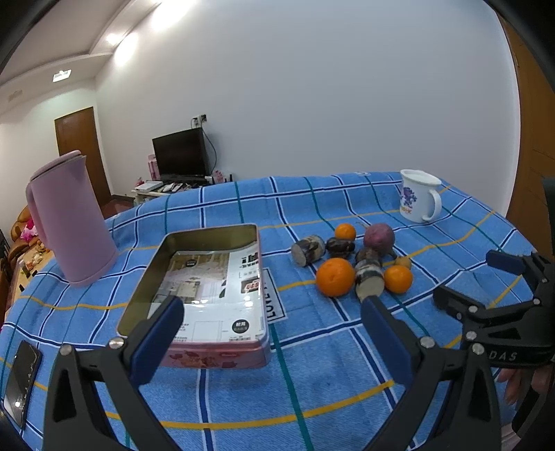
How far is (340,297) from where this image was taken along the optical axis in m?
0.238

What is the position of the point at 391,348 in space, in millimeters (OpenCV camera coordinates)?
(51, 47, 71)

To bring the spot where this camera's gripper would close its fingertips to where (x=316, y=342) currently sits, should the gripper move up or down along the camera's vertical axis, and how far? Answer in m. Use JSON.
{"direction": "down", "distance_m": 0.069}

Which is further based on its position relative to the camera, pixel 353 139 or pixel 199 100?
pixel 199 100

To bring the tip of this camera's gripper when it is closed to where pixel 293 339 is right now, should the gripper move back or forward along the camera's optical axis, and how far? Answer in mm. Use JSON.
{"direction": "forward", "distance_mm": 65}

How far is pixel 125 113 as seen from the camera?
2.085 metres

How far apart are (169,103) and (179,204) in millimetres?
2009

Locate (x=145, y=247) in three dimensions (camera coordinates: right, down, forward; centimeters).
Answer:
(-24.8, 2.0, 36.4)

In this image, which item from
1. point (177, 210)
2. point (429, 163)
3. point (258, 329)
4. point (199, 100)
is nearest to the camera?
point (258, 329)

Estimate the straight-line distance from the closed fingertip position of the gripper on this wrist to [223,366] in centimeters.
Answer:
10.4

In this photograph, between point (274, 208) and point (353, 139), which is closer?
point (274, 208)

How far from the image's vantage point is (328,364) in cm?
16.5

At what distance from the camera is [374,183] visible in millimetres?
457

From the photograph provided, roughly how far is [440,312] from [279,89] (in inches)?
59.97

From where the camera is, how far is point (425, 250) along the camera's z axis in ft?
0.934

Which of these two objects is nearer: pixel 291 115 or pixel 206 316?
pixel 206 316

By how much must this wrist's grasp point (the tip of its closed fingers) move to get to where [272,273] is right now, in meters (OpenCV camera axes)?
(0.001, 0.015, 0.158)

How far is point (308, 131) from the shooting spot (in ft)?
4.211

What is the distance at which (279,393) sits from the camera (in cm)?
14.5

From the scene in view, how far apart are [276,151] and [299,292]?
1405 mm

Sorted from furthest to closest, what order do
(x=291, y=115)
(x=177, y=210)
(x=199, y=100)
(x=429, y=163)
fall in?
1. (x=199, y=100)
2. (x=291, y=115)
3. (x=429, y=163)
4. (x=177, y=210)

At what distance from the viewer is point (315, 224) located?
0.396m

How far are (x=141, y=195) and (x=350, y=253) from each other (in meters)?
2.480

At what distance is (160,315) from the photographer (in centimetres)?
8.4

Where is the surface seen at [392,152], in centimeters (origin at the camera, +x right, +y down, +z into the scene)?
(74.8, -52.5, 107.9)

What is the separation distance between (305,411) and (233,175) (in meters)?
1.792

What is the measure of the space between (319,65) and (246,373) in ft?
4.986
